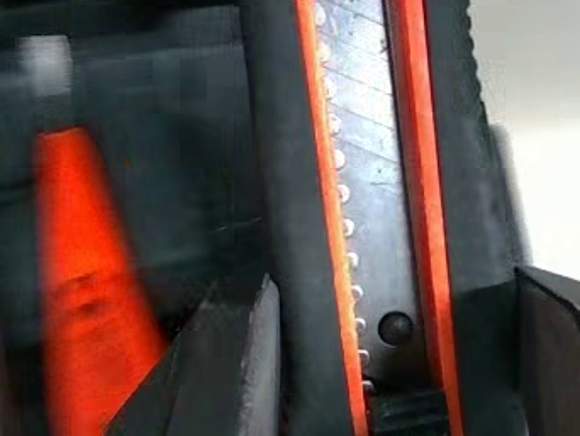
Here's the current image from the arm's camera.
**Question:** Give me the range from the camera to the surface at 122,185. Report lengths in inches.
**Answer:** I'd estimate 4.8in.

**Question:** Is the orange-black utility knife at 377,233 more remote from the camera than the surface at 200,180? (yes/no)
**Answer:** no

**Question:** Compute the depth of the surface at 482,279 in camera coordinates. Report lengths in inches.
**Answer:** About 3.7in from the camera.

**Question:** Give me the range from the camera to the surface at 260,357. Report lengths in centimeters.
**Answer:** Its depth is about 7.9cm.

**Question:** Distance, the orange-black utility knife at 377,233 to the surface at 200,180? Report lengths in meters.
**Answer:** Around 0.037m.

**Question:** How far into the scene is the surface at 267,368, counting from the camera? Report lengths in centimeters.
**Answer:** Depth: 8.3cm.

